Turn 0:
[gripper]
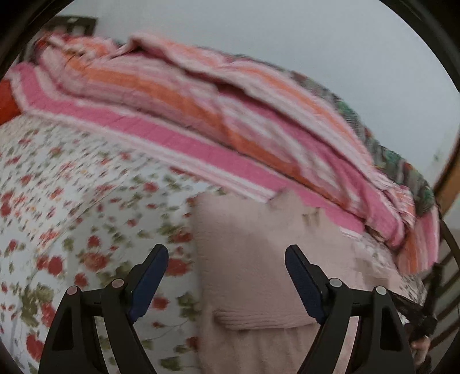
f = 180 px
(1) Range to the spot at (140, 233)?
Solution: That's 15.3cm.
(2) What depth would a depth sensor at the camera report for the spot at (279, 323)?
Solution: It's 12.2cm away.
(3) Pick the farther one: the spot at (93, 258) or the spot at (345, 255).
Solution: Probably the spot at (345, 255).
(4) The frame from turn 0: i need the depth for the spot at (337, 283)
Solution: Roughly 6.5cm.
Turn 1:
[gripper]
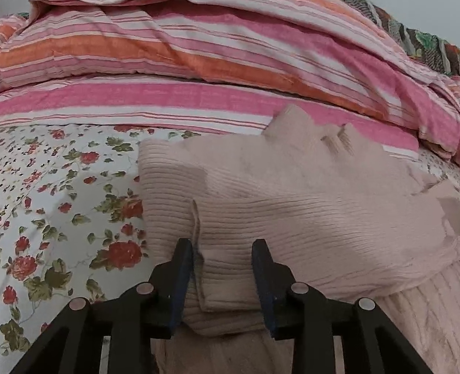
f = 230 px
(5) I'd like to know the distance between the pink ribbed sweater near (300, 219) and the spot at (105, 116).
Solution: 23.9cm
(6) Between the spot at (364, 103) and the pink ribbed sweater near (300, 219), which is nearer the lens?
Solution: The nearer one is the pink ribbed sweater near (300, 219).
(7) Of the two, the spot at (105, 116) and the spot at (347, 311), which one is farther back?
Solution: It's the spot at (105, 116).
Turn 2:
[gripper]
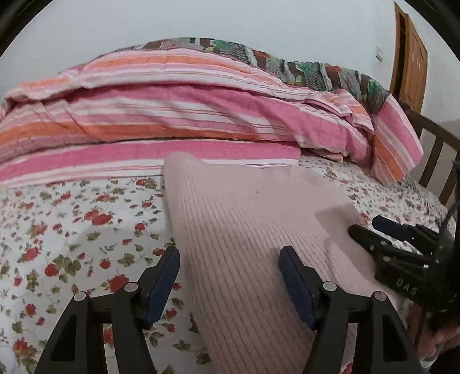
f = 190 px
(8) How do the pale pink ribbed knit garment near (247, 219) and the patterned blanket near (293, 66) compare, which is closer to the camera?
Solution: Going with the pale pink ribbed knit garment.
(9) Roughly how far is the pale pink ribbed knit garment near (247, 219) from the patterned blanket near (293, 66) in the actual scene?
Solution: Roughly 57.2cm in a straight line.
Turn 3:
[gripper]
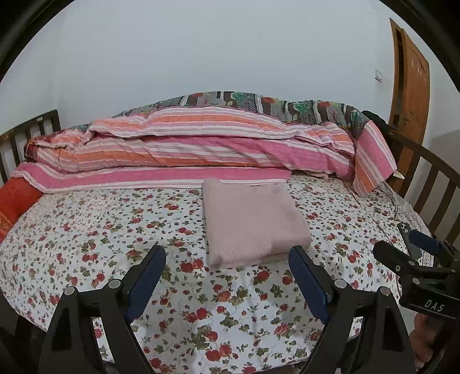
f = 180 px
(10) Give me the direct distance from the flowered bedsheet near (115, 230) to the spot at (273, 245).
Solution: Estimated: 34.3cm.
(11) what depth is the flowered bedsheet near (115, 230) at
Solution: Looks like 34.6cm.
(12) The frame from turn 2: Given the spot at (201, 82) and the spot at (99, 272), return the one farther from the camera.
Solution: The spot at (201, 82), it's more distant.
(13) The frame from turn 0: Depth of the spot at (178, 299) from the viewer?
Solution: Depth: 12.2cm.
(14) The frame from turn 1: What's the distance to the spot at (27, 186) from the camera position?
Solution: It's roughly 13.9cm from the lens.
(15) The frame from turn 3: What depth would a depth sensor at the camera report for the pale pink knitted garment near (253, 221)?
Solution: I'd say 34.2cm.
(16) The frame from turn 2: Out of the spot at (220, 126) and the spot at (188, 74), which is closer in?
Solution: It's the spot at (188, 74).
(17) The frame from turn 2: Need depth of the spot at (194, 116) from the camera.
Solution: Depth: 33.3cm.
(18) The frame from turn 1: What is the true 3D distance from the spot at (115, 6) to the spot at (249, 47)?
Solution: Around 20.4cm, point to point.
